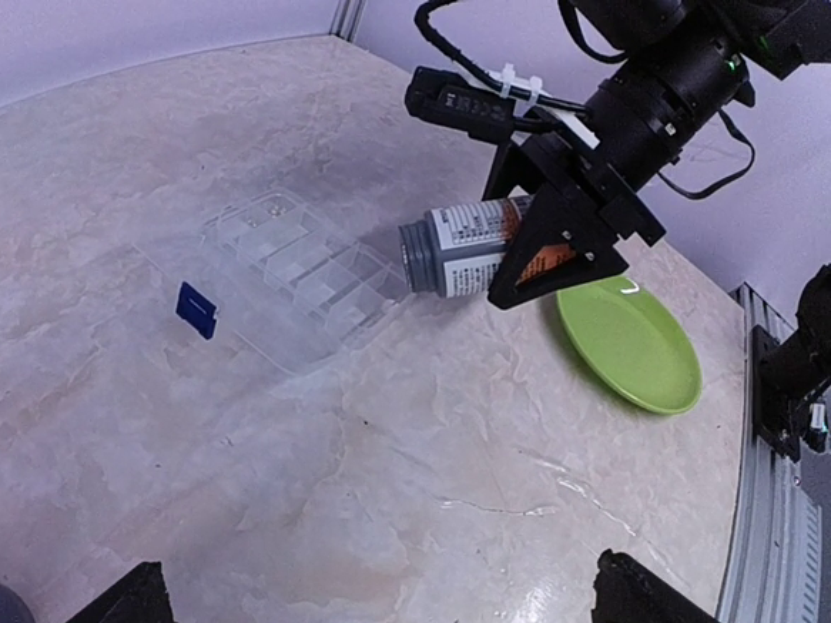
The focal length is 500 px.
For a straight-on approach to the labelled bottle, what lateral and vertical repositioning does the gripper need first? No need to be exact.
Just 4 centimeters right and 2 centimeters up.
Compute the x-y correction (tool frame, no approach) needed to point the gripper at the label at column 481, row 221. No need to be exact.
6 centimeters right and 3 centimeters up.
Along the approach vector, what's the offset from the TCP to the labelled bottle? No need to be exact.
About 20 centimeters.
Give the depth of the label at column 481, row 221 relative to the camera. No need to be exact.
That's 27 centimeters.
